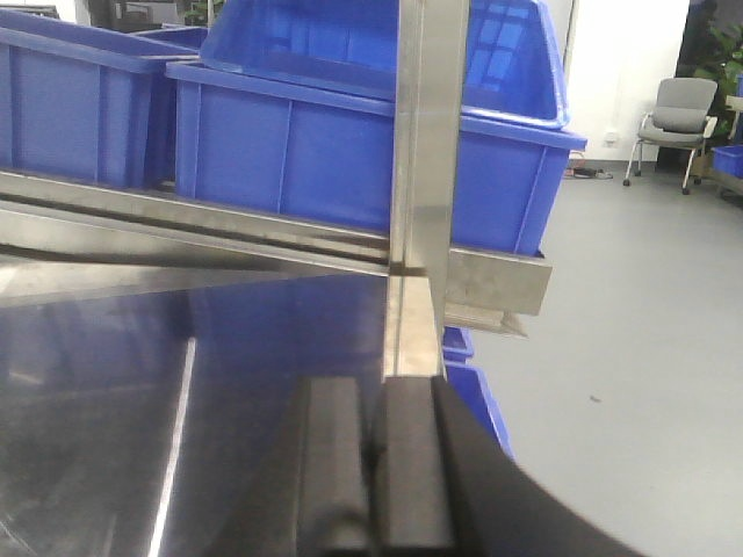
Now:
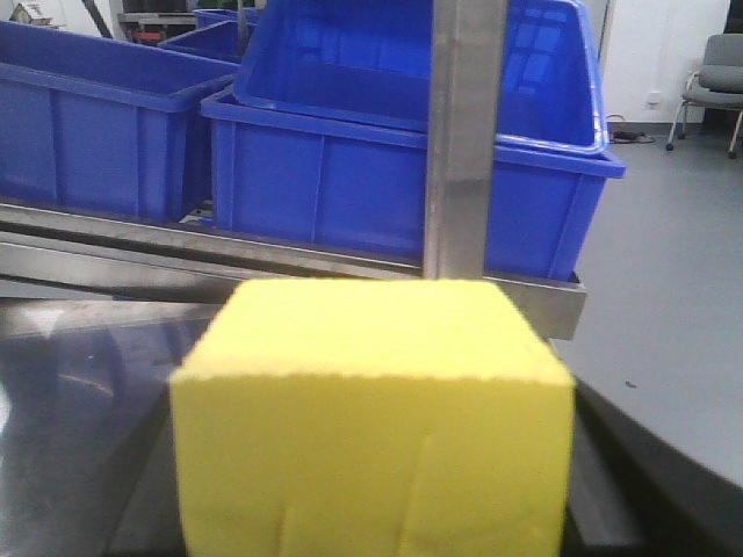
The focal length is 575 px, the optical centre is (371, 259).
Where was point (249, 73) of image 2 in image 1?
[217, 42]
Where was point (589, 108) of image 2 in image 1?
[551, 88]
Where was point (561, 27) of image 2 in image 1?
[523, 24]
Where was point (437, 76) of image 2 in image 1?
[405, 34]
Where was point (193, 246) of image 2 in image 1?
[154, 214]
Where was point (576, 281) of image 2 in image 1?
[541, 256]
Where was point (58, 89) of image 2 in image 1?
[19, 47]
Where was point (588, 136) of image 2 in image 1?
[550, 112]
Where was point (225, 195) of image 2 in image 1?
[189, 162]
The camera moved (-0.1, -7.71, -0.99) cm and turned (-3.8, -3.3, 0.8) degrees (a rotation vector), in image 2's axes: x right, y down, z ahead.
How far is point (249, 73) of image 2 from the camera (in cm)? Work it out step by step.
Same point in image 1: (217, 42)
Lens distortion: small
With the camera's turn undone = (217, 42) rotated by (3.8, 3.3, -0.8) degrees = (245, 3)
Disparity in y = 3 - 73 = -70 px
Pixels from centre = 3 - 259 = -256 px
Depth = (focal length * move down - pixels from centre * move ahead) / disparity = (575 * (-7.71) - (-256) * (-0.99)) / (-70) = (-4433.25 - 253.44) / (-70) = -4686.69 / (-70) = 67.0 cm
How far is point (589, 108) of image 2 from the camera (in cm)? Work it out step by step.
Same point in image 1: (551, 88)
Lens distortion: small
With the camera's turn undone = (551, 88) rotated by (3.8, 3.3, -0.8) degrees = (590, 39)
Disparity in y = 39 - 108 = -69 px
Pixels from centre = 39 - 259 = -220 px
Depth = (focal length * move down - pixels from centre * move ahead) / disparity = (575 * (-7.71) - (-220) * (-0.99)) / (-69) = (-4433.25 - 217.8) / (-69) = -4651.05 / (-69) = 67.4 cm
